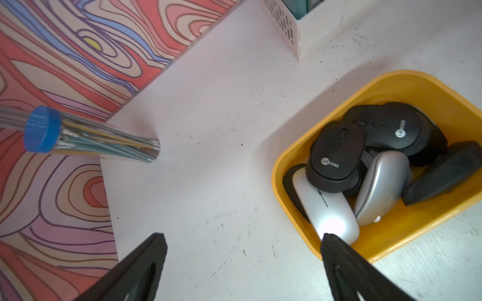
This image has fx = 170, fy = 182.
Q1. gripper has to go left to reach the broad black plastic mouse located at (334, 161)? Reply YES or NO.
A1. NO

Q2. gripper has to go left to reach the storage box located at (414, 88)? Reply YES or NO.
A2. NO

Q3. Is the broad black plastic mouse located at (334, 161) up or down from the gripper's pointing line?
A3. down

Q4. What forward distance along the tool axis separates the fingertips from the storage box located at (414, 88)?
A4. 18.3 centimeters

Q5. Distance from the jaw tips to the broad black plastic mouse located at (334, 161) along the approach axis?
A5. 12.7 centimeters

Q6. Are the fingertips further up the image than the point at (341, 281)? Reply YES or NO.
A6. YES

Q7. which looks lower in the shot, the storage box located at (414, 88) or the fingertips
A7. the fingertips

